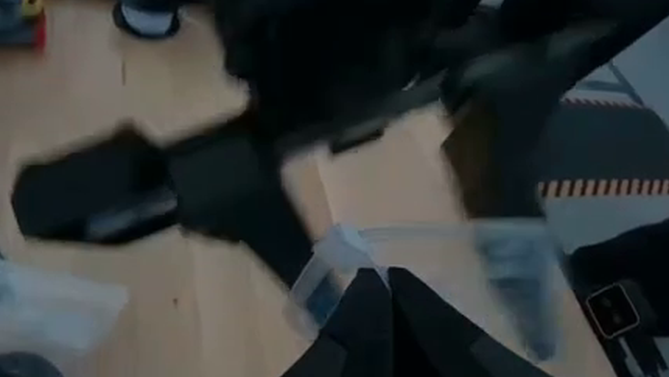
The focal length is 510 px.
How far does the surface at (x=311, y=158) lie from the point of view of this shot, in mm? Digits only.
501

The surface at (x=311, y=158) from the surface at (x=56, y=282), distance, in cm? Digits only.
24.9

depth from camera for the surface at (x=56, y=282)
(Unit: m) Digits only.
0.340

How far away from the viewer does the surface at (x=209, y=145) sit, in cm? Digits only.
13.4

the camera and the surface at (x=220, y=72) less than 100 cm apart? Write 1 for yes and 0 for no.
1

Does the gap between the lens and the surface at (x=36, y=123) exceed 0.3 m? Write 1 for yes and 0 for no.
1

